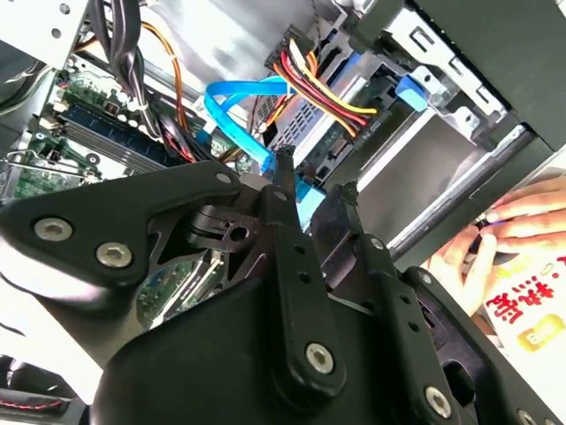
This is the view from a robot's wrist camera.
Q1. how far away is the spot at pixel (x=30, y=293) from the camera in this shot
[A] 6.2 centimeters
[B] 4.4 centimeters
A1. A

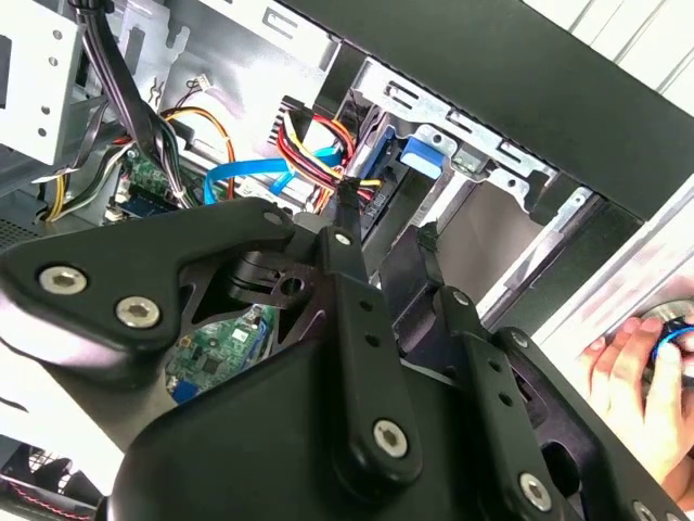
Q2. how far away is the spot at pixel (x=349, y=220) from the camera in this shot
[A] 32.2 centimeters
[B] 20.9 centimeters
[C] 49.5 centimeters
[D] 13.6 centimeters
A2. D

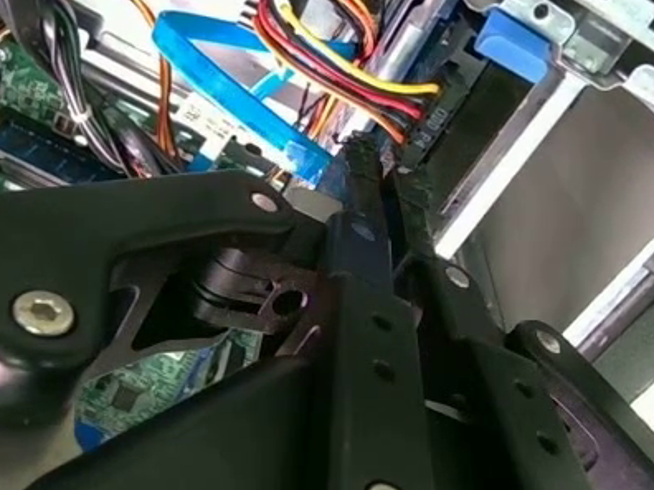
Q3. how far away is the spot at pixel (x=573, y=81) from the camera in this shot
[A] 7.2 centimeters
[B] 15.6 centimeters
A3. B

